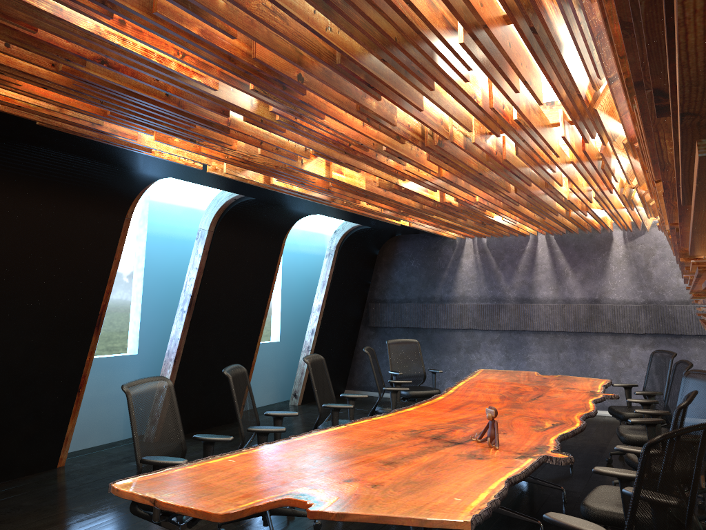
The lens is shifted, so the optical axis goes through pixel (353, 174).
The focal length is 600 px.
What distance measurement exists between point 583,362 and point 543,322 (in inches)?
34.3

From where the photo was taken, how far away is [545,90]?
5282 mm

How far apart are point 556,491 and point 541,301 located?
497 centimetres

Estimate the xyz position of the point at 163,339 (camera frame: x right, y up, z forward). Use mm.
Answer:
(-2676, -2340, 8548)

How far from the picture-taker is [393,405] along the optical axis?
6.76m

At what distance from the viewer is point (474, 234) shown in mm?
10405

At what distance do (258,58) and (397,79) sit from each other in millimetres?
864

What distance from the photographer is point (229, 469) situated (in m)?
3.40

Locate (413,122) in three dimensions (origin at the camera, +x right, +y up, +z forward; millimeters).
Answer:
(456, 390, 4566)

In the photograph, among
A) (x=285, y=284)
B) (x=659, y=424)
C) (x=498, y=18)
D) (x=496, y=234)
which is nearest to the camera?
(x=498, y=18)

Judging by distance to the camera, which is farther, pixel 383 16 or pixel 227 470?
pixel 227 470

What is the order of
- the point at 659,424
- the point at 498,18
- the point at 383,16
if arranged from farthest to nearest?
the point at 659,424 → the point at 498,18 → the point at 383,16

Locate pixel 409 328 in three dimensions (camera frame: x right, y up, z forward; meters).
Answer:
(1.07, -2.94, 11.50)

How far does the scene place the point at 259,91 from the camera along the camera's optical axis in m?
3.45

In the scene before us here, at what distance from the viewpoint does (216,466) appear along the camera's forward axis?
3.46 metres

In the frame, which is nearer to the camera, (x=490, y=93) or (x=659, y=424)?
(x=490, y=93)

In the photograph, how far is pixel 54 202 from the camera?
589 cm

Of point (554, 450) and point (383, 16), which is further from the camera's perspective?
point (554, 450)

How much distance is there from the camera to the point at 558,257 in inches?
412

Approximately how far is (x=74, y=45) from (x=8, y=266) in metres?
3.55

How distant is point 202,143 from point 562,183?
3.66 metres

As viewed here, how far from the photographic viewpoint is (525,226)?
9.80m

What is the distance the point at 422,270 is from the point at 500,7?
358 inches
